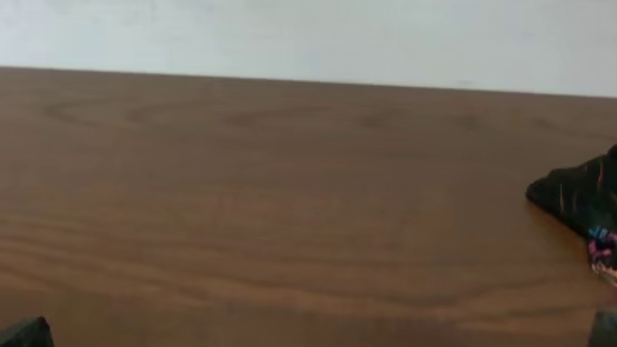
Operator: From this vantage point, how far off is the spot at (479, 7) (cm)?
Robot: Looks like 55.0cm.
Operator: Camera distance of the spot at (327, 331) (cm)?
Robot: It's 31.7cm away.
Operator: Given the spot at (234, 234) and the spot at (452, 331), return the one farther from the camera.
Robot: The spot at (234, 234).
